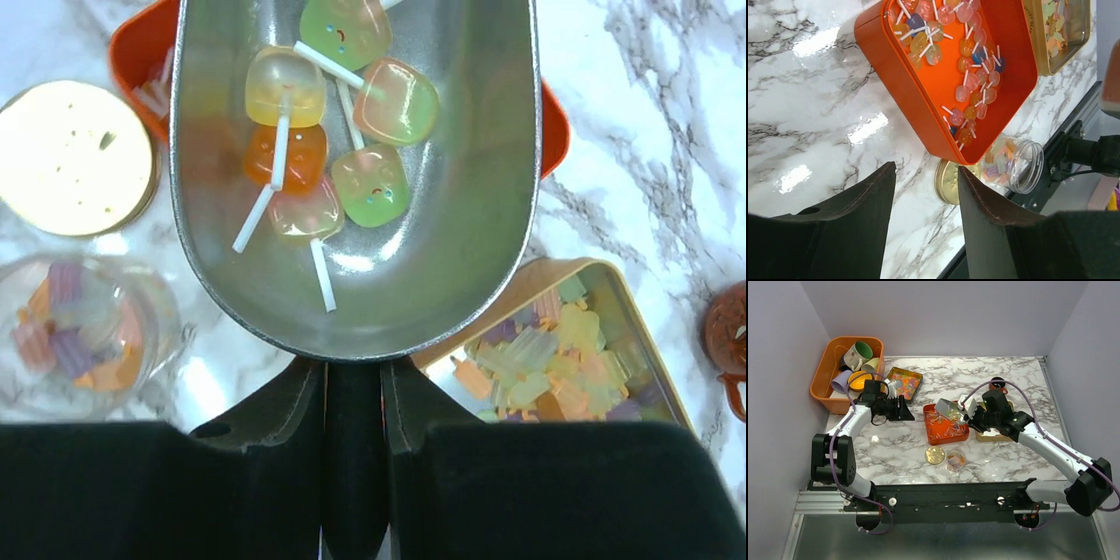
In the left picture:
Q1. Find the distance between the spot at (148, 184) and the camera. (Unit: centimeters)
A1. 25.7

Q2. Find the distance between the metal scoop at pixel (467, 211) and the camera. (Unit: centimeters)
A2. 11.2

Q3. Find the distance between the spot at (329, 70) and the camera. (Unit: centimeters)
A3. 10.5

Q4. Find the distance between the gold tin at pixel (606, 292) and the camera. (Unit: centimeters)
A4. 29.7

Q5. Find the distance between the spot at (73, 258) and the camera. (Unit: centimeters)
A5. 26.1

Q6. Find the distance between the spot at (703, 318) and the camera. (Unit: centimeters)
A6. 35.4

